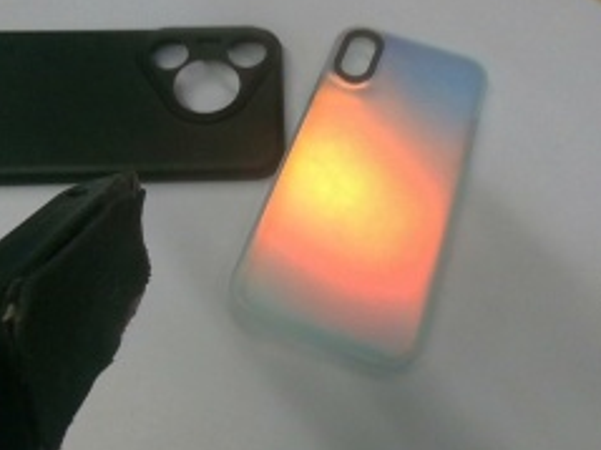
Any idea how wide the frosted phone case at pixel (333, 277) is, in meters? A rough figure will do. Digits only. 0.07
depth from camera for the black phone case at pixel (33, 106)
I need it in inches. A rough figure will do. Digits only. 9
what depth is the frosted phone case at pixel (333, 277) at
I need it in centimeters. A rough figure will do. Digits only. 21
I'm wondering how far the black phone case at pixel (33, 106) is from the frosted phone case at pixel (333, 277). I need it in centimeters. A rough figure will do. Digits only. 15
